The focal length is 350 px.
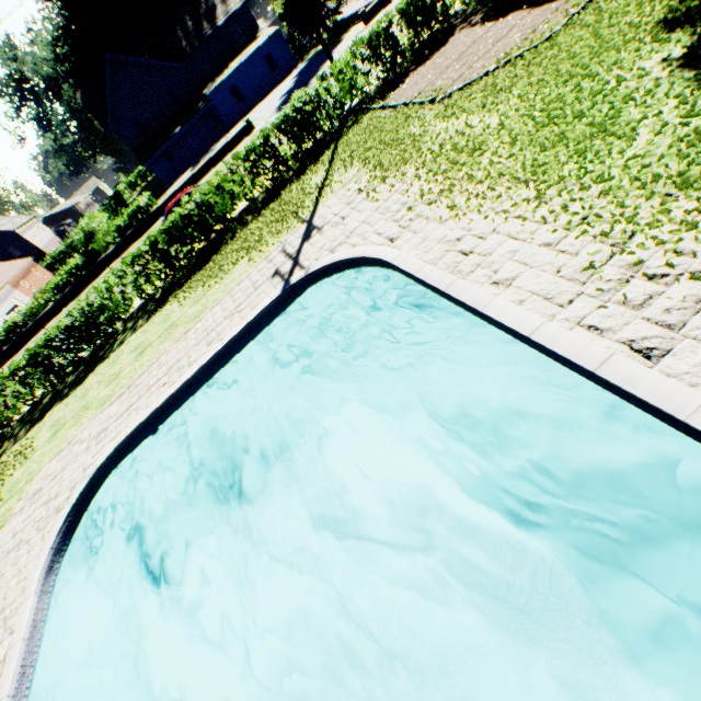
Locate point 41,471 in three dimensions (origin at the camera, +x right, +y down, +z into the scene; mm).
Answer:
(-9414, 3682, 10664)

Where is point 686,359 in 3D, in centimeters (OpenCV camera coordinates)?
(321, 9, 336)

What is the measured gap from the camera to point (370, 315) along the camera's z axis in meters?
9.62

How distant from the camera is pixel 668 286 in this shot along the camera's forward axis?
383 cm

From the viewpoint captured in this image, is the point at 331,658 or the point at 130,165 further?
the point at 130,165

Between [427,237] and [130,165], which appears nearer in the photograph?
[427,237]

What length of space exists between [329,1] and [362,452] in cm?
4401

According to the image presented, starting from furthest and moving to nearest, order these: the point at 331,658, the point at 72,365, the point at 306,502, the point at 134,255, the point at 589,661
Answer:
the point at 72,365, the point at 134,255, the point at 306,502, the point at 331,658, the point at 589,661

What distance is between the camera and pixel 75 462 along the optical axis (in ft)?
31.7

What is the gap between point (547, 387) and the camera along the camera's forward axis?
5.29 metres

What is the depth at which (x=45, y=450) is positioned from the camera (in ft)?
37.8

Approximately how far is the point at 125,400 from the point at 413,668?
9.65 metres

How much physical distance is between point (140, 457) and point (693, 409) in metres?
10.8

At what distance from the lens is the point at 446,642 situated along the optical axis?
523 cm

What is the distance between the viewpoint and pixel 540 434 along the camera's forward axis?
6.25 meters

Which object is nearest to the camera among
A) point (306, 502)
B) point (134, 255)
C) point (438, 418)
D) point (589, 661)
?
point (589, 661)

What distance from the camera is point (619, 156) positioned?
17.5 ft

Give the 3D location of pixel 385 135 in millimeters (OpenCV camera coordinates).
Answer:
(1102, -6875, 11195)

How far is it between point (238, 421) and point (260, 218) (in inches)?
305

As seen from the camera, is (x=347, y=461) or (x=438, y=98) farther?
(x=438, y=98)

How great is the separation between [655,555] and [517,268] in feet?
13.7

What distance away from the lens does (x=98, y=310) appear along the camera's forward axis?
1398cm

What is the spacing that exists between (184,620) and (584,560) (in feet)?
28.2
